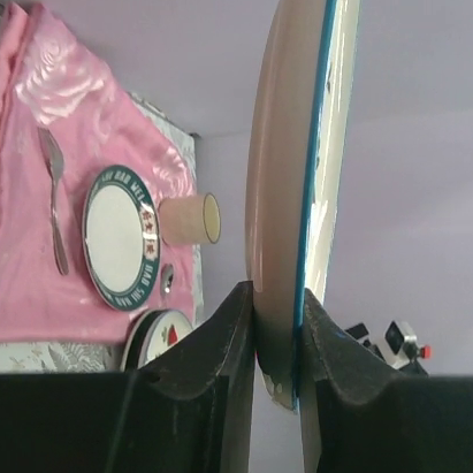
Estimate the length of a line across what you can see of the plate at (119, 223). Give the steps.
Physical size ~ 19.8 cm
Edges: (114, 165), (128, 310)
Size in pixels = sqrt((128 - 114)**2 + (310 - 165)**2) = 146 px
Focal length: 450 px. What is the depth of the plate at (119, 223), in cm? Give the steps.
Depth = focal length * physical size / size in pixels = 450 * 19.8 / 146 = 61.0 cm
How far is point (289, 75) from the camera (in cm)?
10.1
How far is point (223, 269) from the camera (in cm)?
100.5
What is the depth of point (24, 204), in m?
0.451
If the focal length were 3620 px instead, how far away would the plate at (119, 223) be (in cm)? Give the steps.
Depth = focal length * physical size / size in pixels = 3620 * 19.8 / 146 = 490.9 cm
